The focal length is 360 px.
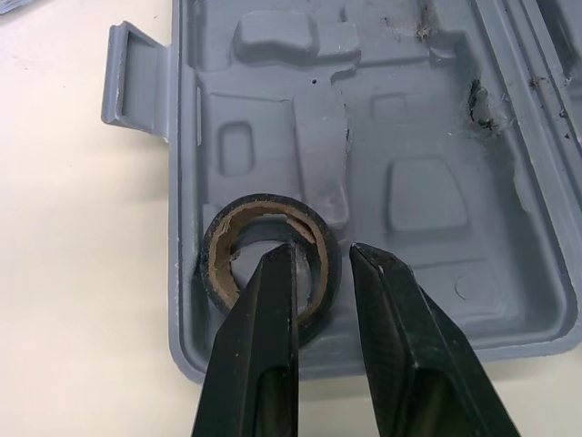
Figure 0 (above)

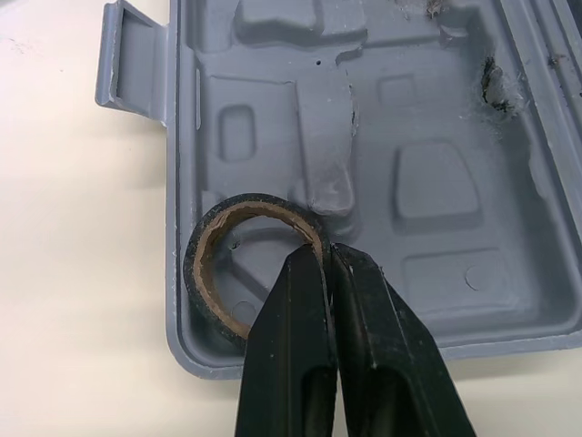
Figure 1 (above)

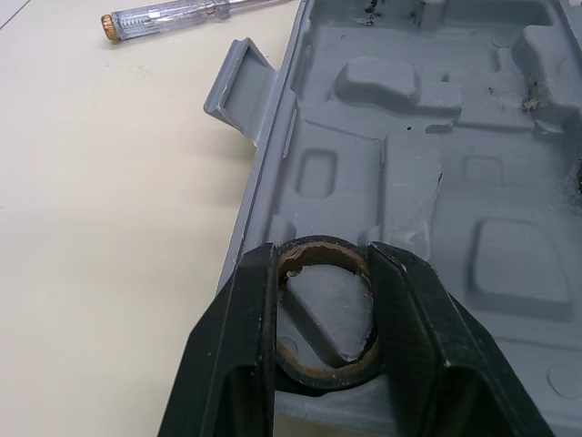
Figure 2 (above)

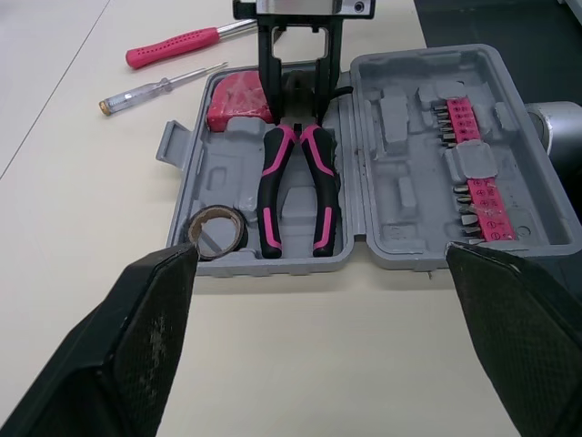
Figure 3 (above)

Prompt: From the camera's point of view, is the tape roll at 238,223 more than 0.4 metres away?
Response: No.

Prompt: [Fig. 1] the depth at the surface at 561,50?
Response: 0.113 metres.

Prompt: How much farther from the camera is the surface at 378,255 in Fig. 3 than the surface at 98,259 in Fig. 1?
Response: 0.075 metres.

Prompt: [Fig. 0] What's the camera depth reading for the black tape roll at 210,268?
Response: 0.109 metres.

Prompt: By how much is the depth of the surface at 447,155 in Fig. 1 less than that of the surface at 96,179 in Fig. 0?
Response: 0.023 metres.

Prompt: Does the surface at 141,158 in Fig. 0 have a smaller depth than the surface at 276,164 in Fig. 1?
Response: No.

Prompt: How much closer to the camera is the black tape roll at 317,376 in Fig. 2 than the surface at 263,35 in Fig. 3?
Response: 0.155 metres.

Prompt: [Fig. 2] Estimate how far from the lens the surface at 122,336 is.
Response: 0.114 metres.

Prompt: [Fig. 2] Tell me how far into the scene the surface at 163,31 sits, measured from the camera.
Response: 0.207 metres.

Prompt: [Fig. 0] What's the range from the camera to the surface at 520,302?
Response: 0.112 metres.

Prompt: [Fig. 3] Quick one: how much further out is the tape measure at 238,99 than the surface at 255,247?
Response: 0.057 metres.

